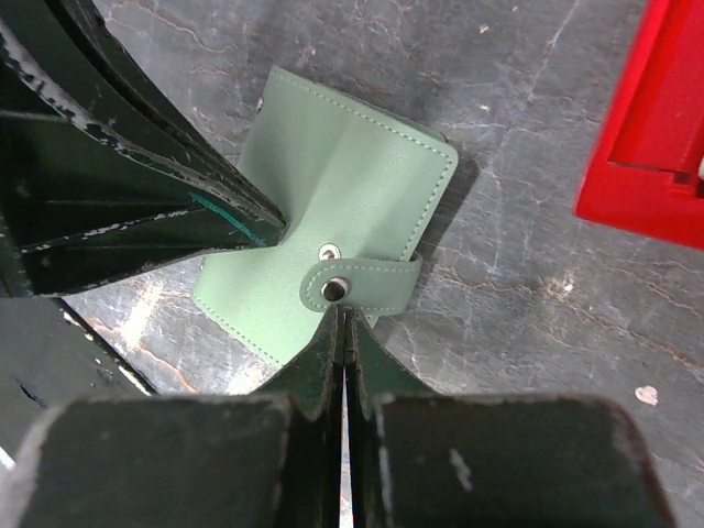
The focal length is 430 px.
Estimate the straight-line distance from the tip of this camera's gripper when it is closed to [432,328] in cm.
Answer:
4.0

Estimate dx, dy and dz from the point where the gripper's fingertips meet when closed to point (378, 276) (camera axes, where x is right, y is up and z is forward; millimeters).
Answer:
(12, 14, 0)

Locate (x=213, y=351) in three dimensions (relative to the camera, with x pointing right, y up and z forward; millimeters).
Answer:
(-65, -41, 206)

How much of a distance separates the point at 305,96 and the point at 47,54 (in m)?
0.089

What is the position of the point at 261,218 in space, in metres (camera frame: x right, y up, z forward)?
(-0.030, 0.016, 0.148)

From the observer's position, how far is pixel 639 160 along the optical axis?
10.5 centimetres

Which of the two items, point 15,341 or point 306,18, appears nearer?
point 306,18

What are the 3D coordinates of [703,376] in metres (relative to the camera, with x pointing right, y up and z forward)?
(0.115, -0.036, 0.139)

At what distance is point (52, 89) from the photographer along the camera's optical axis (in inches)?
3.08

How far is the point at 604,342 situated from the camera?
0.147m

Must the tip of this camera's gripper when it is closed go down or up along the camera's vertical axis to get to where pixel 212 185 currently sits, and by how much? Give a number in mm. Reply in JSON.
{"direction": "up", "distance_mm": 41}

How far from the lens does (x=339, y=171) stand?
0.152 metres

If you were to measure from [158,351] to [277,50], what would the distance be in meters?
0.154

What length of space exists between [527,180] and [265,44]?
0.381ft

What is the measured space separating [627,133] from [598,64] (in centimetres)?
4.3

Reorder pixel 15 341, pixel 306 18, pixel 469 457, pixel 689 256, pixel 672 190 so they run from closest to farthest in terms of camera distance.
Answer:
pixel 469 457 < pixel 672 190 < pixel 689 256 < pixel 306 18 < pixel 15 341

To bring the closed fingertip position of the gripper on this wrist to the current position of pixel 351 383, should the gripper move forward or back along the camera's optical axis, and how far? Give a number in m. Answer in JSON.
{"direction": "back", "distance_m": 0.063}

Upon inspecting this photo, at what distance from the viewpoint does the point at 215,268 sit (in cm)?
18.1

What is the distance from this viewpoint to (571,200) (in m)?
0.144

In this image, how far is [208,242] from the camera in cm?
14.9

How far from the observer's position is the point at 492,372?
0.532ft

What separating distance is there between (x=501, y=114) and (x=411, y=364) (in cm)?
9.9

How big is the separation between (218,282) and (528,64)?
142 millimetres

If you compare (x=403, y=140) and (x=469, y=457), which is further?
(x=403, y=140)

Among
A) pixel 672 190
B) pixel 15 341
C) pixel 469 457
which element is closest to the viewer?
pixel 469 457

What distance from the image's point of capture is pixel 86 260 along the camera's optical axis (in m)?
0.131
